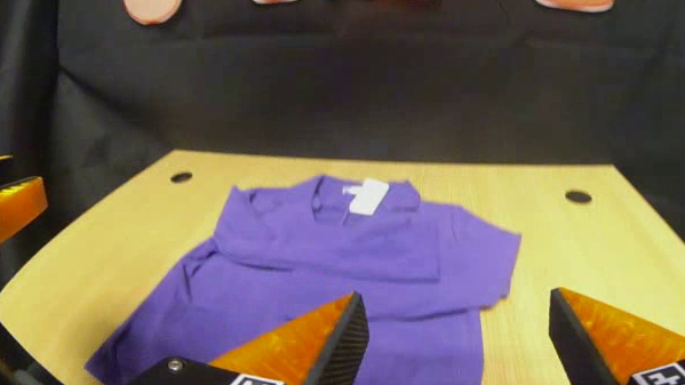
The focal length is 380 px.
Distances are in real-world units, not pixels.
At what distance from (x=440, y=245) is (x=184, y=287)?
1.214 feet

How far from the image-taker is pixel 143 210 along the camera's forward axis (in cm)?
66.9

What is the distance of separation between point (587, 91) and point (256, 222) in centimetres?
65.2

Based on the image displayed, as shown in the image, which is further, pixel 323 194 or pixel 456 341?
pixel 323 194

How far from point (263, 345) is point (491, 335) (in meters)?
0.325

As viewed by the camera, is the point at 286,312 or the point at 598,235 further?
the point at 598,235

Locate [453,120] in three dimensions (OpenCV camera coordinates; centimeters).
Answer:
(21.6, -16.0, 68.5)

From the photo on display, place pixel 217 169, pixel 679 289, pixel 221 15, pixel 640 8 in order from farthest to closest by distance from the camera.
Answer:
pixel 217 169
pixel 221 15
pixel 640 8
pixel 679 289

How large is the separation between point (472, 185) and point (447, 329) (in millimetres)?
407

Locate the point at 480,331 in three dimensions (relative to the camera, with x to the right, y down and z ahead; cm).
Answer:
(13.8, 17.9, 35.9)

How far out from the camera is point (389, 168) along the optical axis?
78.9 centimetres

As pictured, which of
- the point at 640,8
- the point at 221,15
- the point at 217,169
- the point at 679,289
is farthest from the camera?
the point at 217,169

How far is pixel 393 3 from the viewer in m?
0.544

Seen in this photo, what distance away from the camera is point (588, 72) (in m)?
0.530

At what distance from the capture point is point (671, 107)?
50.9cm

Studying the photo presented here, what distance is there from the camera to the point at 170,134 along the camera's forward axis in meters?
0.903

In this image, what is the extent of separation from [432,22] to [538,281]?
0.500m

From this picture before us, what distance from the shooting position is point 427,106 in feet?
2.225

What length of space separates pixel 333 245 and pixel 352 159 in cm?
35.2

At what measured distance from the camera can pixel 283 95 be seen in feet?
2.429

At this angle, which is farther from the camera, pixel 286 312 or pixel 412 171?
pixel 412 171

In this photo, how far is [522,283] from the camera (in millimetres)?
426

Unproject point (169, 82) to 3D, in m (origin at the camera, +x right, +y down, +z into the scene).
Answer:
(-0.436, -0.270, 0.789)
